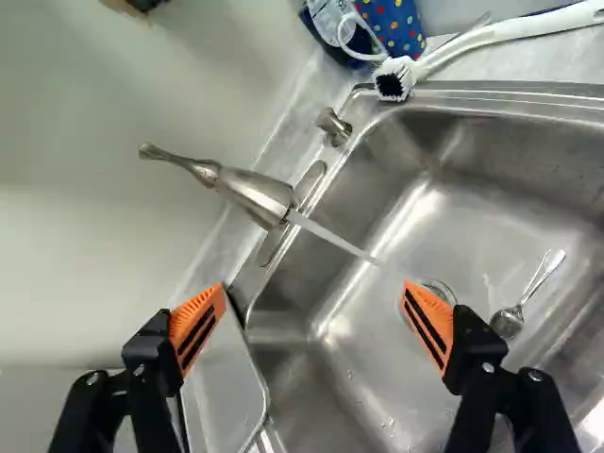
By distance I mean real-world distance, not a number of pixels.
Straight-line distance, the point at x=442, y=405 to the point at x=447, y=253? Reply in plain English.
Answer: ~0.274 meters
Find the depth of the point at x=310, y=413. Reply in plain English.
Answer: It's about 0.395 meters away.
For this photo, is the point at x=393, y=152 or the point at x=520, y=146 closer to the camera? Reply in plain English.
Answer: I'd say the point at x=520, y=146.
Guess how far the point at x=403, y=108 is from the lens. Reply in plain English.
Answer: Roughly 0.379 meters.
